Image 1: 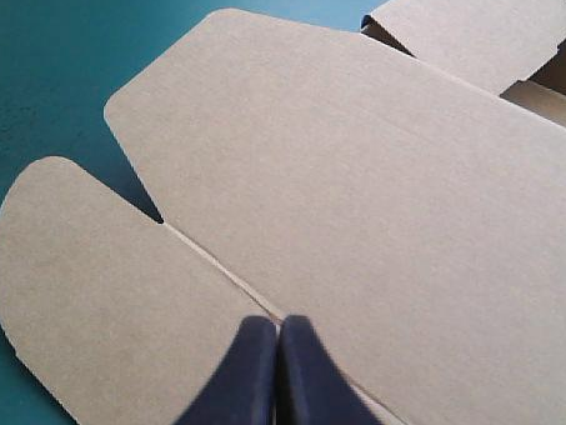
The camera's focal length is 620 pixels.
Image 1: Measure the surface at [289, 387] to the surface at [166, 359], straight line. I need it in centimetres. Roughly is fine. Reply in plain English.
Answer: The actual distance between the surface at [289, 387] and the surface at [166, 359] is close to 23 cm.
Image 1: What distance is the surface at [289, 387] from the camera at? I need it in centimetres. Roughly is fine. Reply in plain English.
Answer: As far as I can tell, the surface at [289, 387] is 9 cm from the camera.
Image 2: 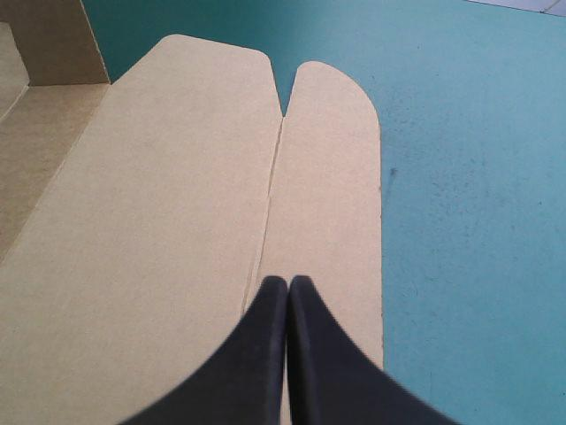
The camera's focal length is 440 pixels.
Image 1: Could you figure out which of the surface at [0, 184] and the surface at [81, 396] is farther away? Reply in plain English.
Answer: Out of the surface at [0, 184] and the surface at [81, 396], the one further from the camera is the surface at [0, 184].
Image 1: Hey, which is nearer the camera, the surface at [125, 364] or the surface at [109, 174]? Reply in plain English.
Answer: In the depth comparison of the surface at [125, 364] and the surface at [109, 174], the closer one is the surface at [125, 364].
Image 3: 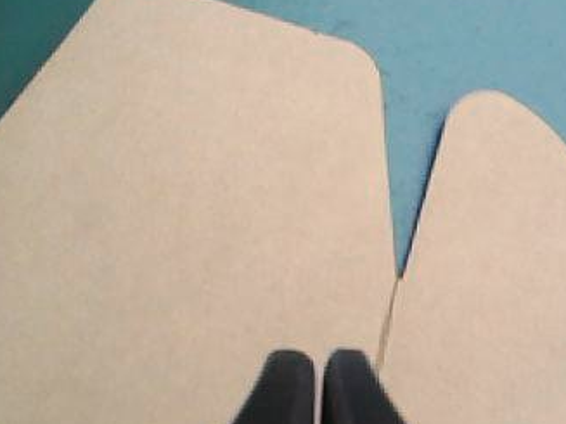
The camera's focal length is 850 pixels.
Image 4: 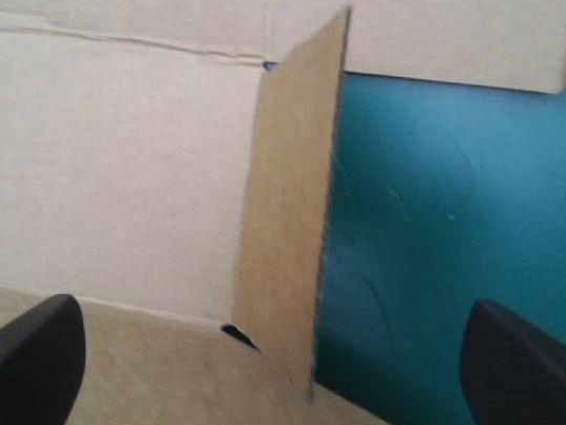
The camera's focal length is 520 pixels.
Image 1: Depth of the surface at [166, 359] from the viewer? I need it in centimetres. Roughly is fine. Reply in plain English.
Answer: The surface at [166, 359] is at a depth of 31 cm.
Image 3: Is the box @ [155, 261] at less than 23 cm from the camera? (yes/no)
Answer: no
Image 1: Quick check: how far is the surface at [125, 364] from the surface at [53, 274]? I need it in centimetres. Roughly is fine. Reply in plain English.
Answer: The surface at [125, 364] and the surface at [53, 274] sit about 7 cm from each other.
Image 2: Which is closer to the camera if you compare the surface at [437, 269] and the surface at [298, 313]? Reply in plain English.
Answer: Of the two, the surface at [437, 269] and the surface at [298, 313], the one nearest the camera is the surface at [298, 313].
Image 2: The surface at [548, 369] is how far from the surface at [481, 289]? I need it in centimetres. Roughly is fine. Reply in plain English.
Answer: Straight-line distance, the surface at [481, 289] to the surface at [548, 369]: 7 cm.
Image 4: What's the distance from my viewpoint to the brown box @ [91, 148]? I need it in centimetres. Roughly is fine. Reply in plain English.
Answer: The depth of the brown box @ [91, 148] is 21 cm.
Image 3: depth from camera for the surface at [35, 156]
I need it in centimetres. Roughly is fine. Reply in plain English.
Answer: The surface at [35, 156] is at a depth of 36 cm.
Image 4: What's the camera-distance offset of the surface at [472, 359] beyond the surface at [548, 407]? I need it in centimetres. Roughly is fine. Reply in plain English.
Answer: The offset in depth of the surface at [472, 359] relative to the surface at [548, 407] is 3 cm.
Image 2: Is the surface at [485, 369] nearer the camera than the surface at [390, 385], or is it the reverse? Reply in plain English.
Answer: Between the surface at [485, 369] and the surface at [390, 385], the one that comes first in depth is the surface at [390, 385].
